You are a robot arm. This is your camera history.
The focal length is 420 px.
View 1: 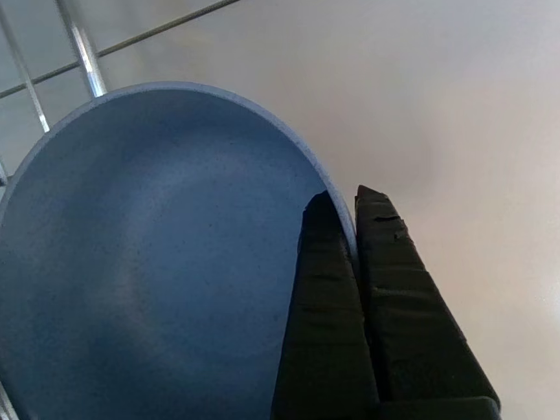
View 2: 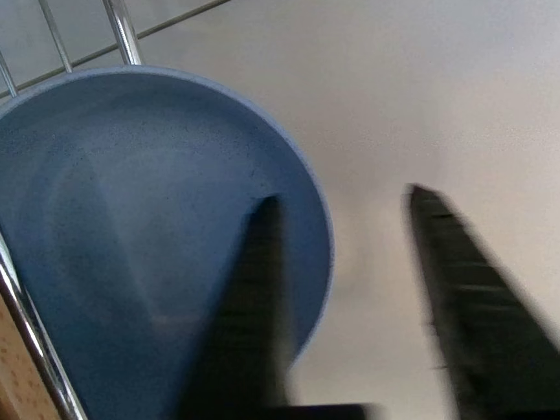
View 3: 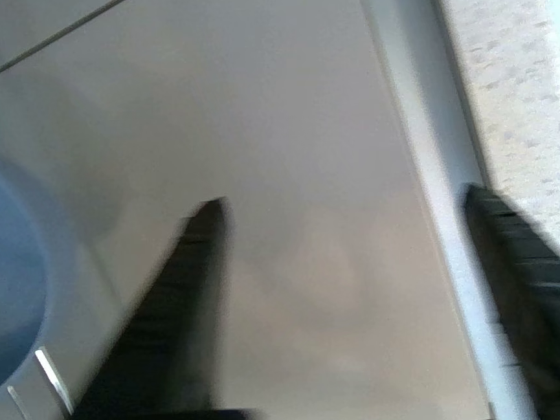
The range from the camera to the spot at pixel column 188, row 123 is 265 millimetres.
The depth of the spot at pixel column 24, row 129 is 302 millimetres.
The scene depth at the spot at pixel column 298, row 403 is 303 millimetres.
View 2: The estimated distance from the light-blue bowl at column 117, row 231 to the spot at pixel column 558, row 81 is 213 millimetres.
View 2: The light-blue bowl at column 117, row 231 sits 160 millimetres from the camera.
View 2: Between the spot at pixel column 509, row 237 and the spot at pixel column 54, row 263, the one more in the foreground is the spot at pixel column 54, row 263.
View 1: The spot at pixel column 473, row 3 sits 200 millimetres from the camera.
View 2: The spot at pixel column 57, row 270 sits 156 millimetres from the camera.
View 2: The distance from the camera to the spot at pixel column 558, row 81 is 198 millimetres.
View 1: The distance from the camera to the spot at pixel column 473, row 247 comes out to 233 millimetres.
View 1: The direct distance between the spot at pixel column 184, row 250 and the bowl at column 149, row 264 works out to 16 millimetres.
